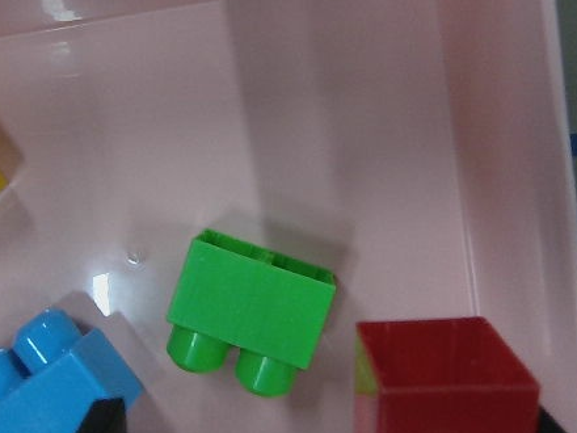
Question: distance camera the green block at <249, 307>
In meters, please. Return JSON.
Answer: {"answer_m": 0.257}

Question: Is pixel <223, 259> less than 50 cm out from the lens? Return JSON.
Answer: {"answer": true}

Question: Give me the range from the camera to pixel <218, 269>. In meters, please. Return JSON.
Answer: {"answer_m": 0.256}

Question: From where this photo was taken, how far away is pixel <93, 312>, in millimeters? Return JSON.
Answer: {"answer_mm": 294}

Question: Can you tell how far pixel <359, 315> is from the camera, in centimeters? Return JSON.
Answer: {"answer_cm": 29.0}

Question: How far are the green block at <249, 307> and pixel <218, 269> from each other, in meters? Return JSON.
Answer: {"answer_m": 0.021}

